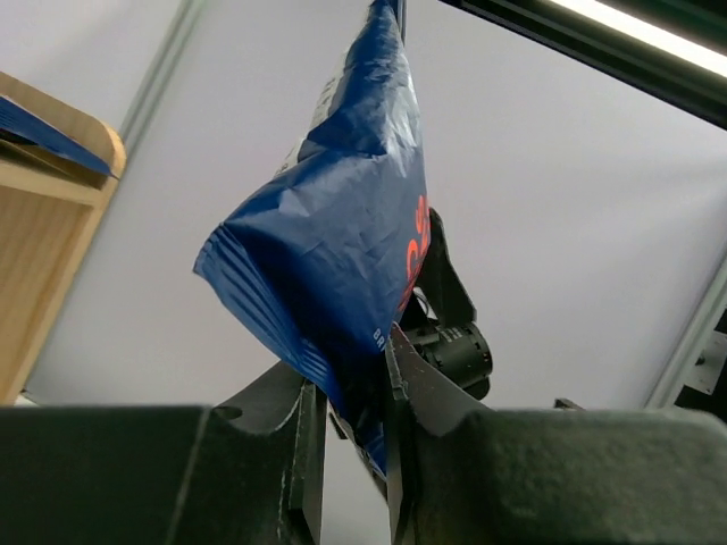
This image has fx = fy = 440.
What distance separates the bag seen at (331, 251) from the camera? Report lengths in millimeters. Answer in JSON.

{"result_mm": 93}

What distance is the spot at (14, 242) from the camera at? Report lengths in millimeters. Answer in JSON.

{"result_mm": 375}

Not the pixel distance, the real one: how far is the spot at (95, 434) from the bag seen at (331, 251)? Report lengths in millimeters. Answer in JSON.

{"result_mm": 64}

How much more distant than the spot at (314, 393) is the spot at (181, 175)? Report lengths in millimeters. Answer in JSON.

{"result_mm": 714}

